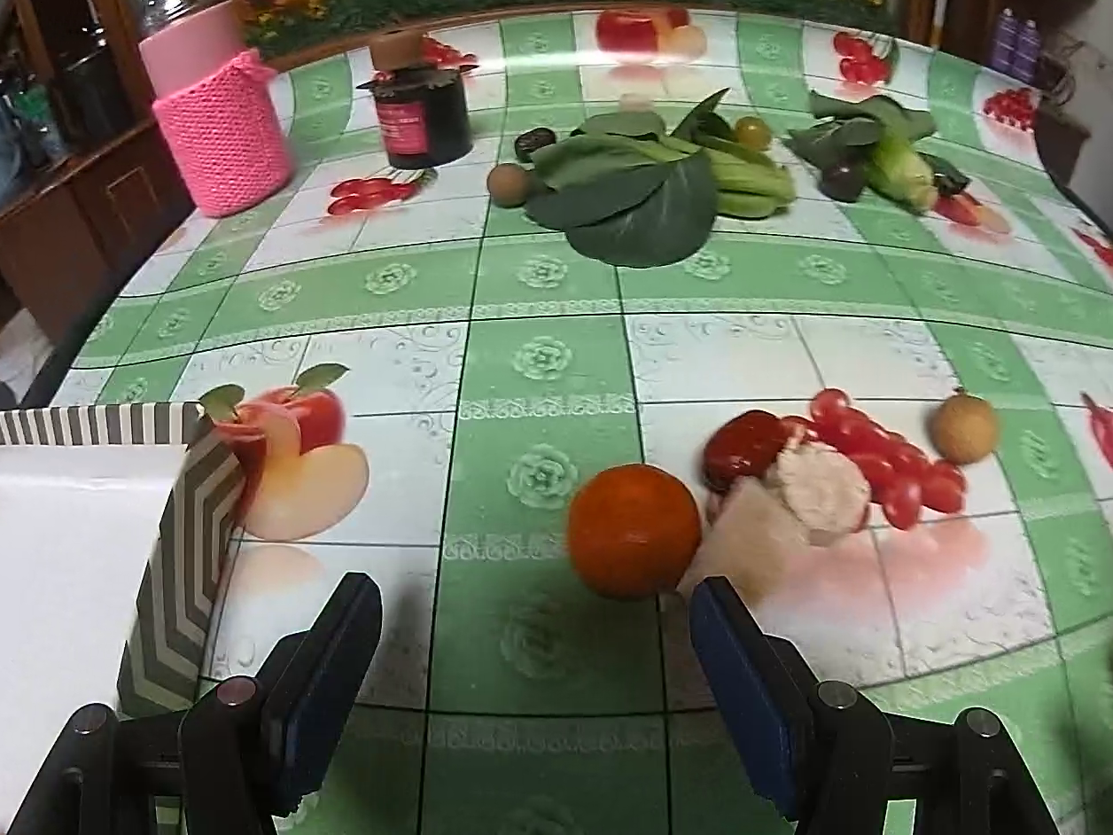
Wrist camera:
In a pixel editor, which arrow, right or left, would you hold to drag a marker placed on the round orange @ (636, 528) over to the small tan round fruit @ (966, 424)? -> Right
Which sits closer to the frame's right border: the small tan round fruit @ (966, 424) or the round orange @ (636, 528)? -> The small tan round fruit
